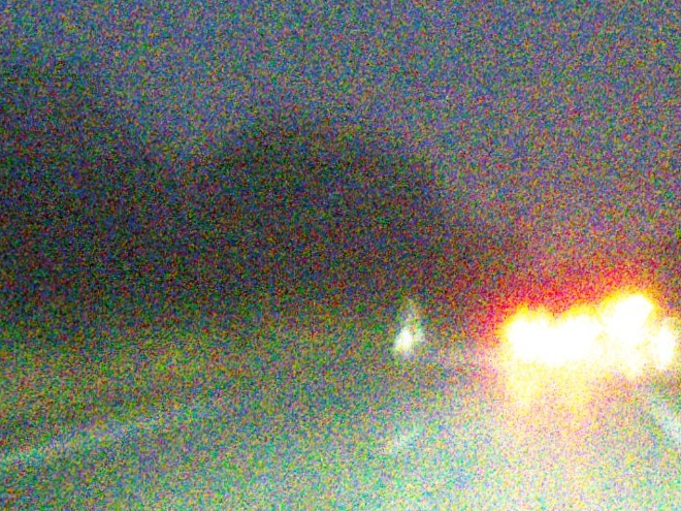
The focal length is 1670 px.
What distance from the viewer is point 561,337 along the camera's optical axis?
1681 inches

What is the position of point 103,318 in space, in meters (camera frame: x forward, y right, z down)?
(40.86, -5.58, 1.45)

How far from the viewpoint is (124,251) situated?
45898 millimetres

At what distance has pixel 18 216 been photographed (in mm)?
37799

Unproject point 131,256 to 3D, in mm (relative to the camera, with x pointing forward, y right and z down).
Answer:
(45825, -5514, 42)

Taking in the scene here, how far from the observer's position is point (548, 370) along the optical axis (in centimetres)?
4277

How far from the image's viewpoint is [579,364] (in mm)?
42467

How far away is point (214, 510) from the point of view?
1287cm

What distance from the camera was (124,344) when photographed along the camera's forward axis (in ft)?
133

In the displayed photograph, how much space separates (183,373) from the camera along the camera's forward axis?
38621mm

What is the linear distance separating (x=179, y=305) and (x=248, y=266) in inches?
268

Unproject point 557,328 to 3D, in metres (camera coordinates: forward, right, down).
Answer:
(42.61, 5.57, 1.78)

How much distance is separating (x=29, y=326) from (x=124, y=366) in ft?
7.05

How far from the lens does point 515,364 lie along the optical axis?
4278 cm
